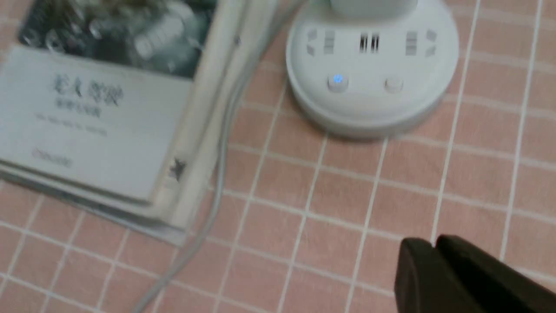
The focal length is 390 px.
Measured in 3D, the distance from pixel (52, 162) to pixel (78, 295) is 11.0 cm.
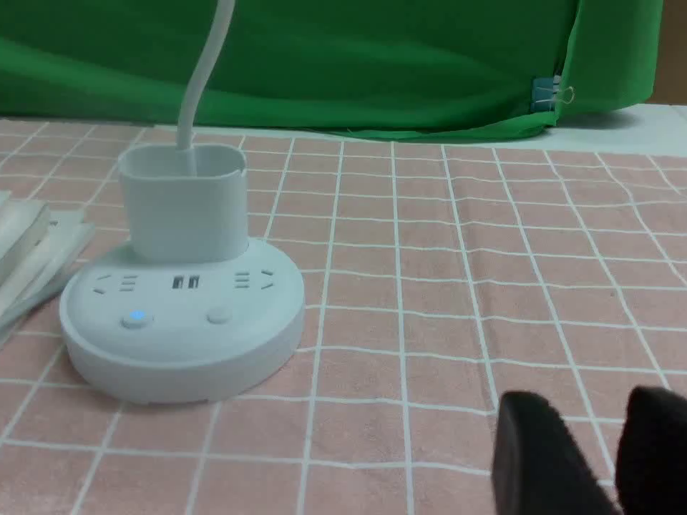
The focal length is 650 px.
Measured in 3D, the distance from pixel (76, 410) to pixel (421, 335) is 19.0 cm.
